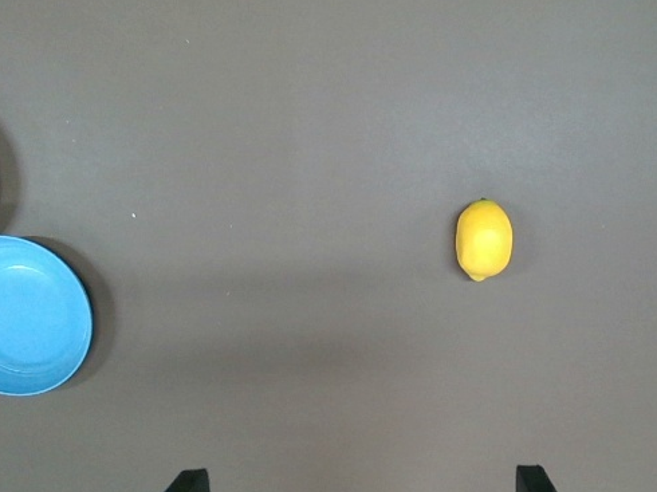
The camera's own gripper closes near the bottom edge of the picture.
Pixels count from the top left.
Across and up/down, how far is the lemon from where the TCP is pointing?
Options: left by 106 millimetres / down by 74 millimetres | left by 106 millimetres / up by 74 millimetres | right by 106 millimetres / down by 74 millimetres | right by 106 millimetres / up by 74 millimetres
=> right by 106 millimetres / up by 74 millimetres
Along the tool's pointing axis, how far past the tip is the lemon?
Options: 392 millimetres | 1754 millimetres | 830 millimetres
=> 392 millimetres
